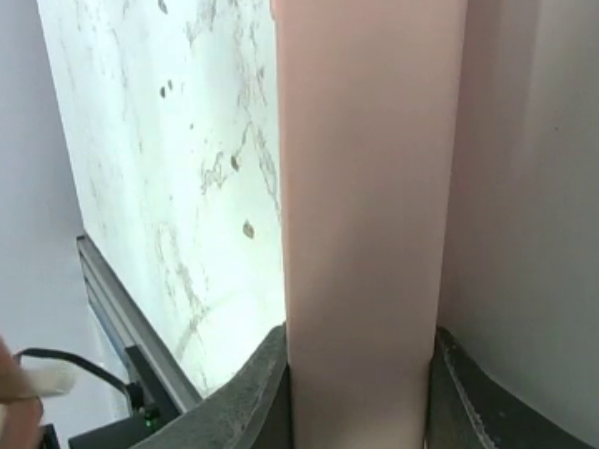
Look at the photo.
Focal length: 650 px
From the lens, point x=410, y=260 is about 11 cm away.
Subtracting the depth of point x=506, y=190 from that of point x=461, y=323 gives 2 cm.
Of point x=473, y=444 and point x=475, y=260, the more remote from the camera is point x=475, y=260.
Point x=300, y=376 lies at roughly 11 cm from the camera.
